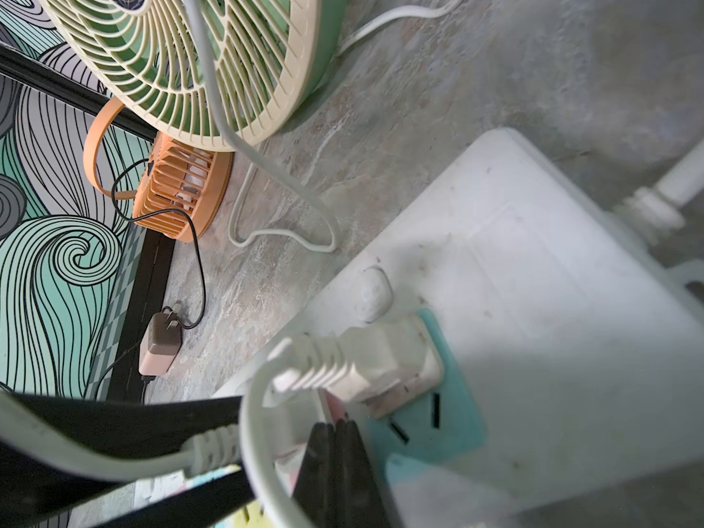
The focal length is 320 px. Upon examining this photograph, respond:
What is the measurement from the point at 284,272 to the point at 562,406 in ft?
0.567

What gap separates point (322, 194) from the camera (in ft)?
0.686

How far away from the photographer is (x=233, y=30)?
172mm

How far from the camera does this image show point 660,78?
0.099 m

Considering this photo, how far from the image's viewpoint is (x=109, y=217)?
0.581 metres

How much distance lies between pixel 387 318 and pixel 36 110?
74.7cm

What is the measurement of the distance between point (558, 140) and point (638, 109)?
2.0 cm

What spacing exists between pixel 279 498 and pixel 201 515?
0.177 feet

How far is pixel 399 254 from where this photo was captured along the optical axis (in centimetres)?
11.6

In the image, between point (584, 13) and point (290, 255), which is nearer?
point (584, 13)

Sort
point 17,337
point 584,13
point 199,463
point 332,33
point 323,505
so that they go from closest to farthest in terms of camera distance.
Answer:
point 323,505 → point 199,463 → point 584,13 → point 332,33 → point 17,337

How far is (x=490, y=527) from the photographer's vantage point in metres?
0.103

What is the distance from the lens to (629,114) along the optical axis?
0.336 ft

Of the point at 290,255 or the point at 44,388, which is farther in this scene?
the point at 44,388

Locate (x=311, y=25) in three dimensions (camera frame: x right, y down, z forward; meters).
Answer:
(-0.023, -0.123, 0.172)

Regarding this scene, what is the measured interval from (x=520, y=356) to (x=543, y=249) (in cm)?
2.5

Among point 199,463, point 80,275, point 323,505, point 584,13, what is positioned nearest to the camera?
point 323,505

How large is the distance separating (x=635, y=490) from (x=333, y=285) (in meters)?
0.101

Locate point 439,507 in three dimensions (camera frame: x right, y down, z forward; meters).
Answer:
(0.023, 0.060, 0.089)

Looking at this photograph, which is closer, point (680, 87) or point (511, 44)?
point (680, 87)

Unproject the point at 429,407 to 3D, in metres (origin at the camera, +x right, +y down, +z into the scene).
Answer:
(0.022, 0.038, 0.096)

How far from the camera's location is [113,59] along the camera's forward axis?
0.720ft

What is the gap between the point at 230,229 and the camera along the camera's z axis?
30.0 centimetres
